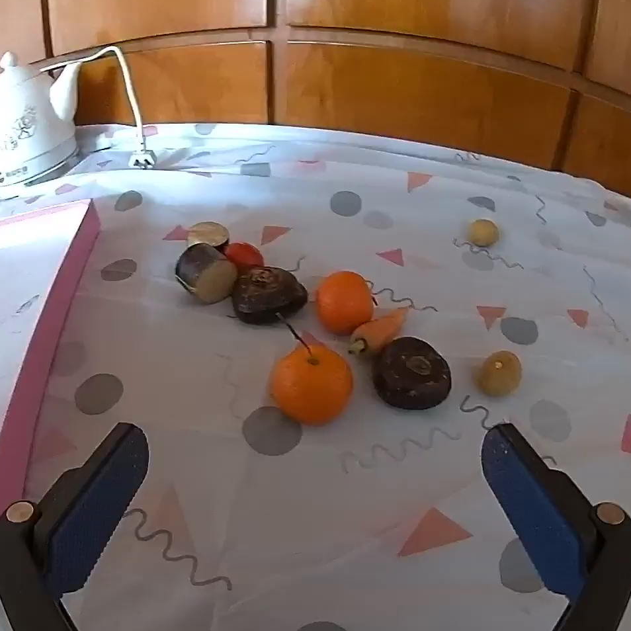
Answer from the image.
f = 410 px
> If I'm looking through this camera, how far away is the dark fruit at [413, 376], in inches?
roughly 8 in
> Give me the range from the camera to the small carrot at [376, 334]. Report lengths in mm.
roughly 224 mm
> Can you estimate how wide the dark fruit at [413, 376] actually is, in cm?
roughly 4 cm
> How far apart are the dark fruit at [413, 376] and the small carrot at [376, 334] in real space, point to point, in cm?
roughly 3 cm
